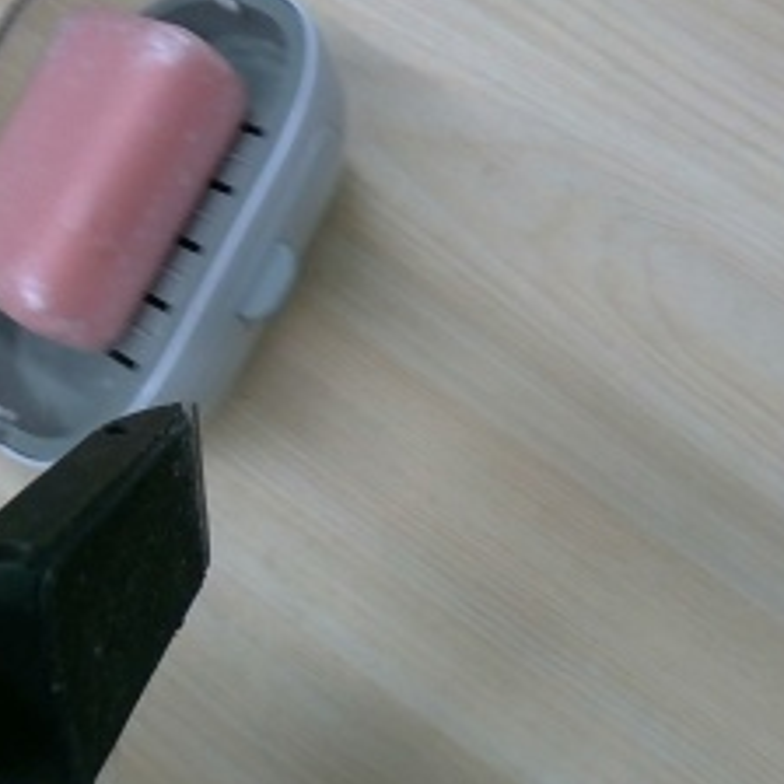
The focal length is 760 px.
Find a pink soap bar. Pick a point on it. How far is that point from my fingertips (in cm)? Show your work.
Where the fingertips would meet: at (503, 439), depth ≈ 11.2 cm
Pink soap bar: at (117, 138), depth ≈ 17.6 cm
Ahead = object depth - fingertip depth = 17.6 - 11.2 = 6.4 cm
Right of the fingertips ≈ -8.4 cm
Down from the fingertips ≈ -6.6 cm
Straight-line distance = √(ahead² + right² + down²) = √(6.4² + (-8.4)² + (-6.6)²) = 12.5 cm
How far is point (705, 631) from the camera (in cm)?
21.6
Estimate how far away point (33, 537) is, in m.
0.07
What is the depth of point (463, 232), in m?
0.23
